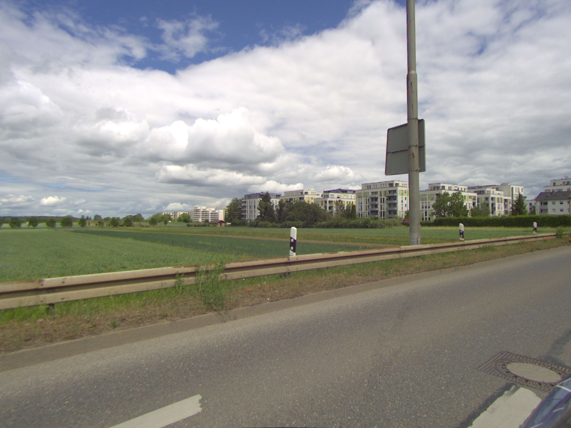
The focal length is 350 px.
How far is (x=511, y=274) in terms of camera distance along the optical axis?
9.03 meters

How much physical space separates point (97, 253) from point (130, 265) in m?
8.34

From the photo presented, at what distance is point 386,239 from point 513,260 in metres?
36.2

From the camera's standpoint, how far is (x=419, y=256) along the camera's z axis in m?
10.0

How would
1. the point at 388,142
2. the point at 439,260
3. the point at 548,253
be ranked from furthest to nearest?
the point at 548,253 > the point at 388,142 > the point at 439,260

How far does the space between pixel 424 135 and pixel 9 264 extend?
2011cm

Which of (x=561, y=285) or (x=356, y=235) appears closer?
(x=561, y=285)

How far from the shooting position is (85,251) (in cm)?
2534

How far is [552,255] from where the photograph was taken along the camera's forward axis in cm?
1339

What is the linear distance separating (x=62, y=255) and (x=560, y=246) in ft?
95.9

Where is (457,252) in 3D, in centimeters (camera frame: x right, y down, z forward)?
(532, 113, 1098)

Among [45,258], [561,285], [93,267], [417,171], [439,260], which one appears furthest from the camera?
[45,258]

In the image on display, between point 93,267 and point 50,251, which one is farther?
point 50,251

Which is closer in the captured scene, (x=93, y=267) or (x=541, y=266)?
(x=541, y=266)

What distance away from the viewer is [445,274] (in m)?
8.82

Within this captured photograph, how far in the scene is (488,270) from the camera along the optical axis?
9.58m

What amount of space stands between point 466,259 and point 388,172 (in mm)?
3418

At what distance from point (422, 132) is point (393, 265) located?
4.43 m

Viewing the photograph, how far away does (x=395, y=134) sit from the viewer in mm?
11419

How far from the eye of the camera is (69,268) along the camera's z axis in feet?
52.6

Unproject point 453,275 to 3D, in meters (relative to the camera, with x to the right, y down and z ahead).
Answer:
(4.14, 1.45, 8.77)

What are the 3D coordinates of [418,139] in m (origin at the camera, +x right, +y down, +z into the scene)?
(3.84, -2.06, 10.24)

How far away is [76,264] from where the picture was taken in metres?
17.4
